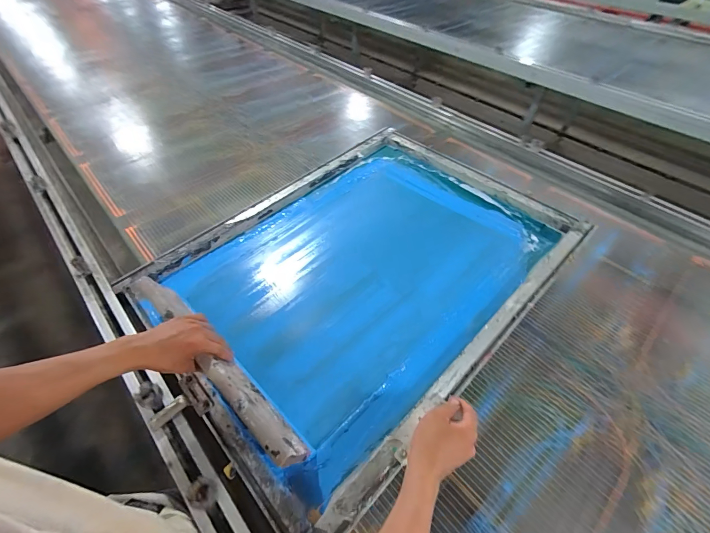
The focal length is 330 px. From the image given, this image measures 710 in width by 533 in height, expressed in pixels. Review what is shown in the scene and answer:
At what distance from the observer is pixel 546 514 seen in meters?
0.512

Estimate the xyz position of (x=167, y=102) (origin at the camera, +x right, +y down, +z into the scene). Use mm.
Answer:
(-755, -659, 1340)

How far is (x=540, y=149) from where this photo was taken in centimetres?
115.4

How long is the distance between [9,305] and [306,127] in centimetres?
188.7

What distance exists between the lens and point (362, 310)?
72.4 centimetres

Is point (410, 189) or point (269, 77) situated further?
point (269, 77)

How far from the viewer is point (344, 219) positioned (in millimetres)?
904

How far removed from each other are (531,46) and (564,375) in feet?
7.879

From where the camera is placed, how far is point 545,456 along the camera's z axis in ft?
1.849

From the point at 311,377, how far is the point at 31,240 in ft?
7.390

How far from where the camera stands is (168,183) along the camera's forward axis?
100.5 centimetres

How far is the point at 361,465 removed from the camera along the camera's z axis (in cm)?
51.6

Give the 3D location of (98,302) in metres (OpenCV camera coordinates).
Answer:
(-0.551, 0.077, 0.714)

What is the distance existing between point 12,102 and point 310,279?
1502 millimetres

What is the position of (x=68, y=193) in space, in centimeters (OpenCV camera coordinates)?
(-84.5, -21.4, 98.0)

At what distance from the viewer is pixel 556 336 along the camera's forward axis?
711 millimetres

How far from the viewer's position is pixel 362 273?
0.792 metres

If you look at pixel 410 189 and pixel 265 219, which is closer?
pixel 265 219

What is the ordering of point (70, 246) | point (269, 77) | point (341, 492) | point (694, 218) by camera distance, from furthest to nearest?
point (269, 77), point (694, 218), point (70, 246), point (341, 492)

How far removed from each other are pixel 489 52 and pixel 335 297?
2029 millimetres

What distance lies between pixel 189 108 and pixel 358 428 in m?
1.356

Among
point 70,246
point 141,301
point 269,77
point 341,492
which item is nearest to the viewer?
point 341,492

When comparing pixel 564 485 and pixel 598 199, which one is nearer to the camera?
pixel 564 485
